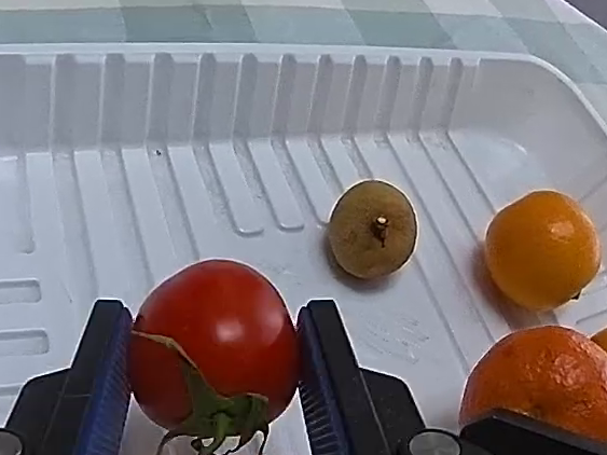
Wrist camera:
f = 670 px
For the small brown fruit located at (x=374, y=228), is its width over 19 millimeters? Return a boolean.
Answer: true
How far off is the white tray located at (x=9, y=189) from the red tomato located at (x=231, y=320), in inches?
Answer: 4.4
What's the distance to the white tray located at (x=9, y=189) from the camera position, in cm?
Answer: 19.5
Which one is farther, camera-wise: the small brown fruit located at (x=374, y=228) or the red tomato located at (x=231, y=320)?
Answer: small brown fruit
